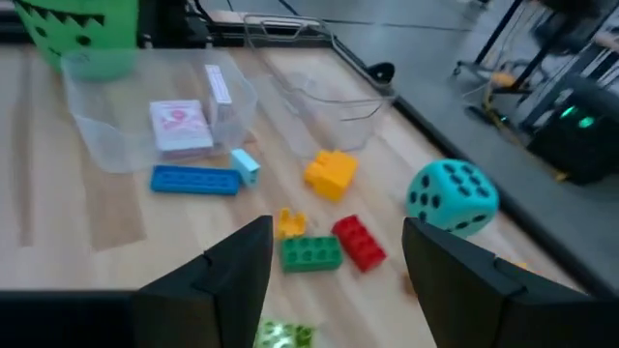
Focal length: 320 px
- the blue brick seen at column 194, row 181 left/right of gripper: left
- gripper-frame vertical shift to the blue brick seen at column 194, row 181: down: 0.081 meters
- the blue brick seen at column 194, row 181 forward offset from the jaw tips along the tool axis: 0.248 meters
